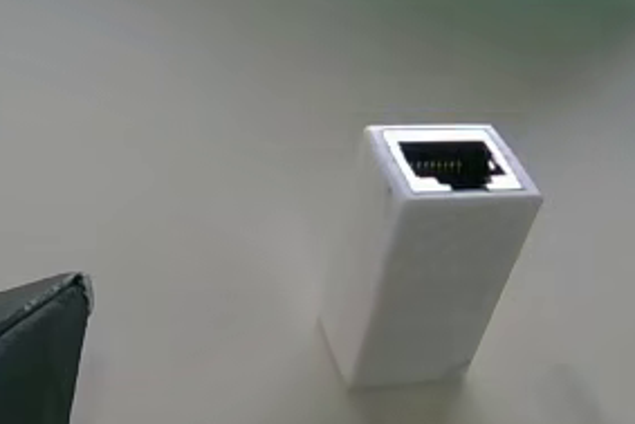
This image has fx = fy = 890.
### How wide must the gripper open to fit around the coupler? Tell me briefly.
25 millimetres

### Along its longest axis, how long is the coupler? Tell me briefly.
My estimate is 39 millimetres.

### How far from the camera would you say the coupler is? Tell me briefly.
Around 115 millimetres.

